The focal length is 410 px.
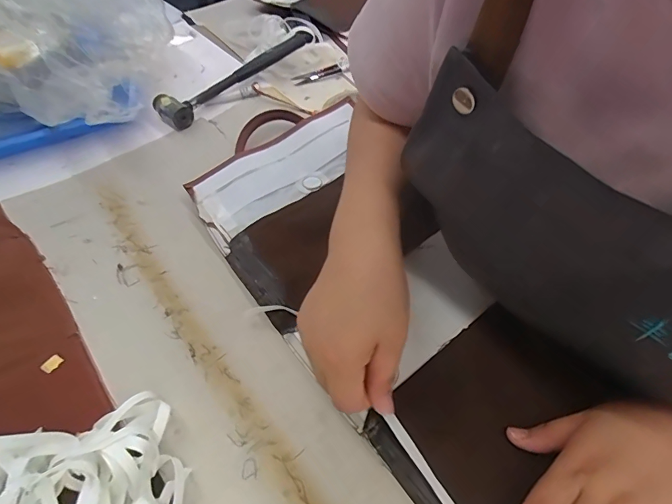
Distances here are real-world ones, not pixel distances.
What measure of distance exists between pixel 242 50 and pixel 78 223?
1.290ft

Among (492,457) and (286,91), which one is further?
(286,91)

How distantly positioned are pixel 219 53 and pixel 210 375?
1.685 feet

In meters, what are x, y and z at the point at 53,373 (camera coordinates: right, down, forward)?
(-0.234, 0.100, 0.344)

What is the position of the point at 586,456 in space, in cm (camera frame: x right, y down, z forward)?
(15.6, 12.7, 25.8)

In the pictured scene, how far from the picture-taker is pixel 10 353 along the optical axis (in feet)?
1.178

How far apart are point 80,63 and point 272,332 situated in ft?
1.280

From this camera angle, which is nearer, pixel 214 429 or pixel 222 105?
pixel 214 429

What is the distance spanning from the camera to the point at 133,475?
0.263 m

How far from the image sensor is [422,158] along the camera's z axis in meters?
0.266

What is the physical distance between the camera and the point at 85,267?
1.370ft

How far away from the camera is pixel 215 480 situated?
0.981 ft

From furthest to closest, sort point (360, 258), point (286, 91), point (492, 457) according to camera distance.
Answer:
point (286, 91), point (492, 457), point (360, 258)

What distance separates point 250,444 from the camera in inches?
12.32

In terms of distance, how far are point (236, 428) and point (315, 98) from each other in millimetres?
470

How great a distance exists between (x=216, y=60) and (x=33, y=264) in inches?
15.70

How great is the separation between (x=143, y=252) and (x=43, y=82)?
20.4cm

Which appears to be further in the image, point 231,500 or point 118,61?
point 118,61

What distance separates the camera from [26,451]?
0.894ft

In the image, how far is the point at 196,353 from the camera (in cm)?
35.7

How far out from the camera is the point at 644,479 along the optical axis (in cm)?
23.9

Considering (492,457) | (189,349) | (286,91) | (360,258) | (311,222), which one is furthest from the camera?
(286,91)

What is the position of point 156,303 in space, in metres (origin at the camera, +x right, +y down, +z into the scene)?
(-0.168, 0.049, 0.389)
